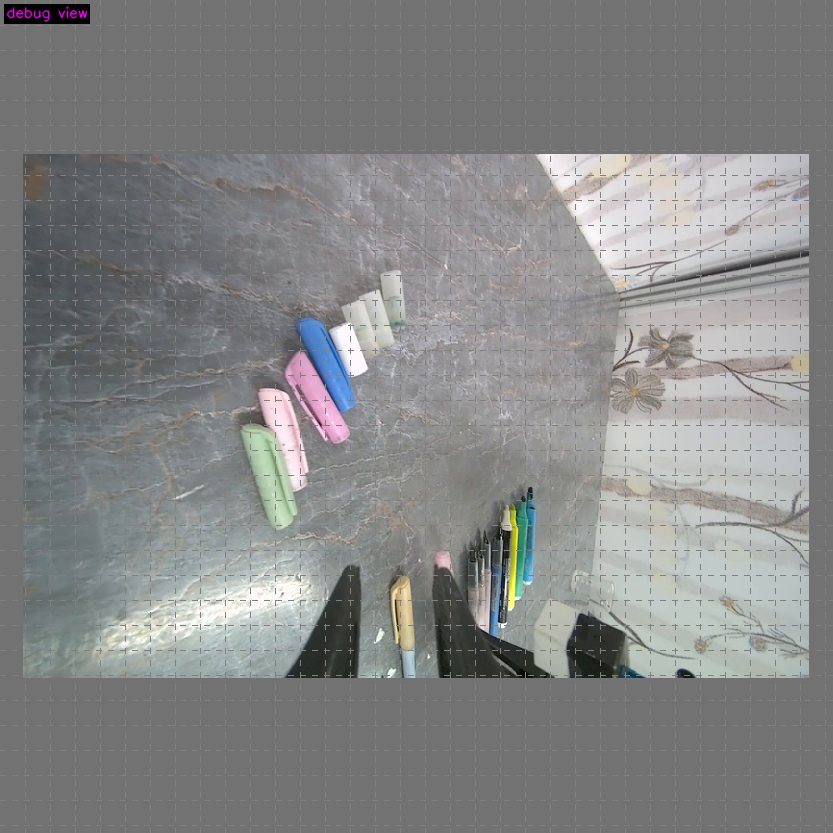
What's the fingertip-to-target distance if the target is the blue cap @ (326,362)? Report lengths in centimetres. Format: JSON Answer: {"value_cm": 12.6}
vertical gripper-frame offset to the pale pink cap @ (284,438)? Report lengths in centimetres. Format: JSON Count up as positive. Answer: {"up_cm": 0.2}
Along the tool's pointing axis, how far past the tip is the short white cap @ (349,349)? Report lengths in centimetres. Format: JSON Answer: {"value_cm": 12.5}
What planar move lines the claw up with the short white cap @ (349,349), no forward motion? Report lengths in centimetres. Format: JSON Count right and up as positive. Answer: {"right_cm": -2.9, "up_cm": 3.7}
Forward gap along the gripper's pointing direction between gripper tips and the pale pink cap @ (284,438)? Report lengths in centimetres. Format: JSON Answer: {"value_cm": 8.1}
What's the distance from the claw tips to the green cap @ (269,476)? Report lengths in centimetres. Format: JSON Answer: {"value_cm": 9.8}
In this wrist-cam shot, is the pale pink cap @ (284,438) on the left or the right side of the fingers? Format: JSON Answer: {"value": "left"}
